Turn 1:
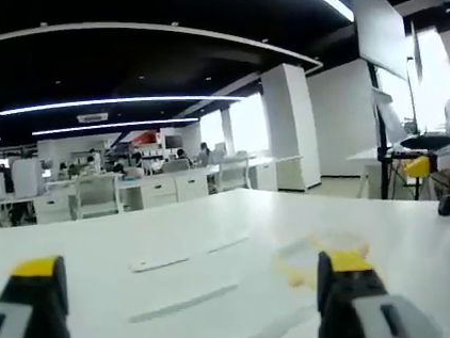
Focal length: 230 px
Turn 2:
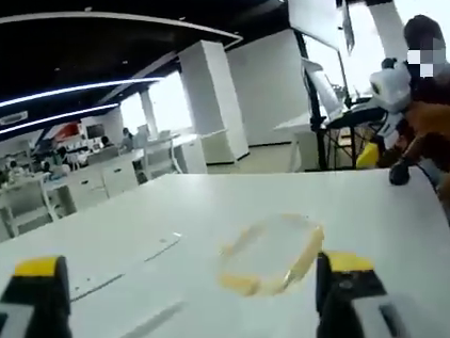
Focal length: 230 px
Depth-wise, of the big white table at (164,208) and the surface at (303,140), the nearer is the big white table at (164,208).
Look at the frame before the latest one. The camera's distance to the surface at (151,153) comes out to 4.94 meters.
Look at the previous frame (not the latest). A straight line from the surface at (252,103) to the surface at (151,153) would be 2.89 meters long.
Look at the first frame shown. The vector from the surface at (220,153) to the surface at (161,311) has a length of 4.76 meters.
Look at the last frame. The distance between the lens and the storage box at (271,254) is 0.38 meters.
